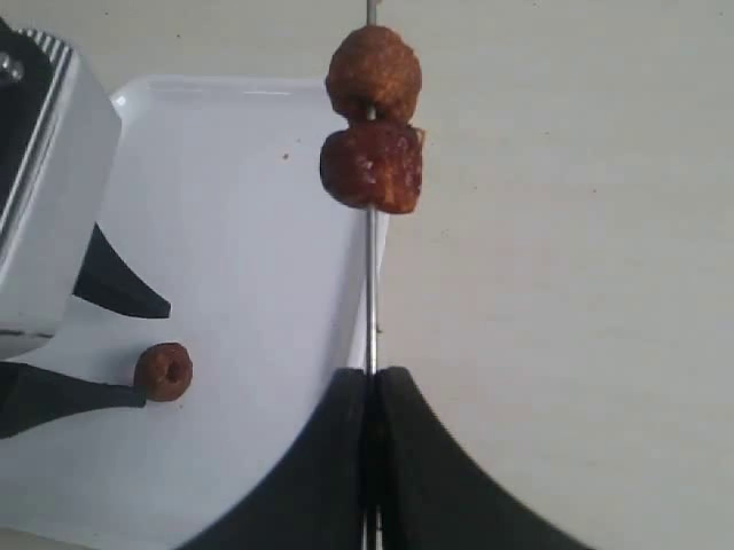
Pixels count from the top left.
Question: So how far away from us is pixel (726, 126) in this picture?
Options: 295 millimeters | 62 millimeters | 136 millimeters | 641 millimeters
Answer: 295 millimeters

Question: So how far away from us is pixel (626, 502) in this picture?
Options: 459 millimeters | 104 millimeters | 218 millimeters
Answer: 218 millimeters

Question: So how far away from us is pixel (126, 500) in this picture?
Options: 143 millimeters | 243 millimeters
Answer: 243 millimeters

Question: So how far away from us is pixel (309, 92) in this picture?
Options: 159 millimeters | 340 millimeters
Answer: 340 millimeters

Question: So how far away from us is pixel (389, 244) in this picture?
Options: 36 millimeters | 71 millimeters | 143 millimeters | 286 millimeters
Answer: 286 millimeters

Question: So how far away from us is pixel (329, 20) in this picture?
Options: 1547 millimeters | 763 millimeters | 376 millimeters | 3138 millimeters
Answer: 376 millimeters

